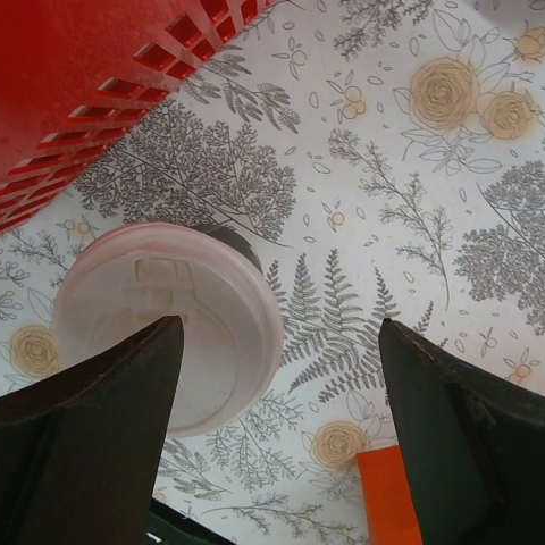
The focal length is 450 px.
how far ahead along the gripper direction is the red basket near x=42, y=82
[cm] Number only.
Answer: 4.1
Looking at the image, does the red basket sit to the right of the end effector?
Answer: nope
